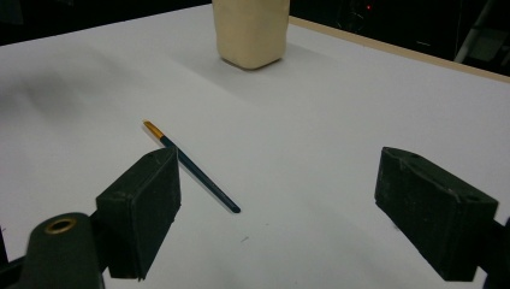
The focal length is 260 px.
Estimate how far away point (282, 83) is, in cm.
33.9
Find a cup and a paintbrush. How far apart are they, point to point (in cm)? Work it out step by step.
Cup: pixel (250, 30), depth ~ 32.2 cm
Paintbrush: pixel (191, 165), depth ~ 22.2 cm
Gap in the image plane ~ 16.5 cm
Depth gap = 32.2 - 22.2 = 10.0 cm
Distance = sqrt(gap in the image plane**2 + depth gap**2) = sqrt(16.5**2 + 10.0**2) = 19.3 cm
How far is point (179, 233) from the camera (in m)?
0.181
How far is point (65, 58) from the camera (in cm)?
40.3
